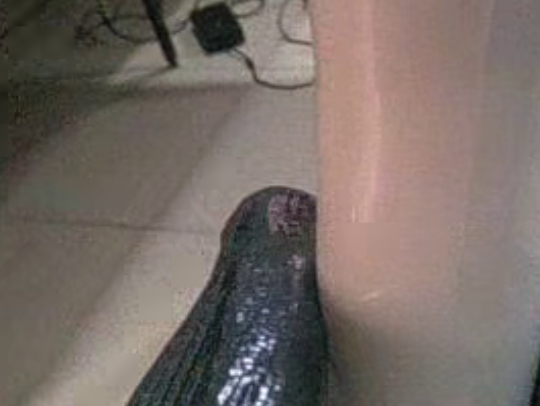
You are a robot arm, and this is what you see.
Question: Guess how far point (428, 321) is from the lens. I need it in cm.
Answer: 6.4 centimetres

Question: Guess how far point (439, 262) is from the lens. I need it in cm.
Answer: 6.1 centimetres

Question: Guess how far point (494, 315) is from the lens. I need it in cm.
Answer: 6.4 centimetres

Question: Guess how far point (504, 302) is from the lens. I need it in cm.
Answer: 6.4 centimetres

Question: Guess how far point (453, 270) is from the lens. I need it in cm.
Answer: 6.1 centimetres

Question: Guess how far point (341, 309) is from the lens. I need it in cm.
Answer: 6.9 centimetres

